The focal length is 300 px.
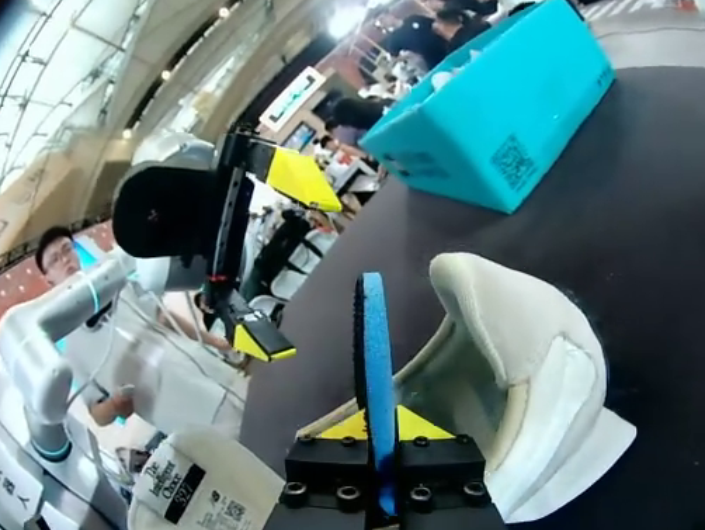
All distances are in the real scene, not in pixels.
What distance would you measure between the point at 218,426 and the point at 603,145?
1217 mm

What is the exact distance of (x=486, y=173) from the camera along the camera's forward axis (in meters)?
0.251

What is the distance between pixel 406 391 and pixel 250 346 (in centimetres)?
9.7

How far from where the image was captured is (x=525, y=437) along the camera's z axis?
2.64 inches

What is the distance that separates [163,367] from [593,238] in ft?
3.653

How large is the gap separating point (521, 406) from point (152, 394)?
42.35 inches

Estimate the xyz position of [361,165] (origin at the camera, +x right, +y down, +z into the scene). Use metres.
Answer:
(0.064, -0.865, 2.464)

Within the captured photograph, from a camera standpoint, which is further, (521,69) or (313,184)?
(521,69)

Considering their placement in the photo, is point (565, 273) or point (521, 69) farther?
point (521, 69)

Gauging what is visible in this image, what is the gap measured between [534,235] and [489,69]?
0.546ft

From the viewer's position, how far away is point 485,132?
9.31 inches

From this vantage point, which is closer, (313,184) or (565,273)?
(313,184)

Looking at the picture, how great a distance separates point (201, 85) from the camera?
196.39 inches

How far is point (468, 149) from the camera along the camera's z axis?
0.791 ft

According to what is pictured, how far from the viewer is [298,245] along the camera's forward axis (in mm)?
1364

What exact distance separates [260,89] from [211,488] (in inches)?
286.57

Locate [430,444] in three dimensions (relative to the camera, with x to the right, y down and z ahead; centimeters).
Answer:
(2.2, 5.2, 7.2)

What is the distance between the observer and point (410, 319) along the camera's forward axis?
1.009ft

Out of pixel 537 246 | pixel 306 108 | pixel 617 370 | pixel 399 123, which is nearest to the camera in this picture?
pixel 617 370

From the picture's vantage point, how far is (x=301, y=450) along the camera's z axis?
7.1 centimetres

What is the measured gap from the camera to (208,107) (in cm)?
554.3

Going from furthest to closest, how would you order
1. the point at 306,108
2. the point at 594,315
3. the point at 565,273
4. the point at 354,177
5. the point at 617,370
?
the point at 306,108, the point at 354,177, the point at 565,273, the point at 594,315, the point at 617,370

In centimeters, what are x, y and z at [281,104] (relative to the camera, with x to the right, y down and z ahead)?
(-168.8, -367.2, 593.5)
